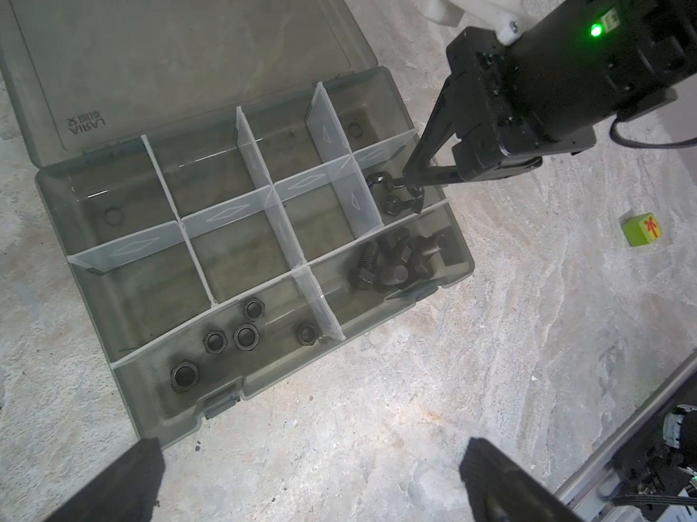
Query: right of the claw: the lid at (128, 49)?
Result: no
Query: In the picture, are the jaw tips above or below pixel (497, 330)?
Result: below
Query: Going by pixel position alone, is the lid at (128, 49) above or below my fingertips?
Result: above
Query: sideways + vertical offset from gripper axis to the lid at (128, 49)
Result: 16.8 centimeters left, 12.0 centimeters up
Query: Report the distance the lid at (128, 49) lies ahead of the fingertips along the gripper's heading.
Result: 27.8 centimeters
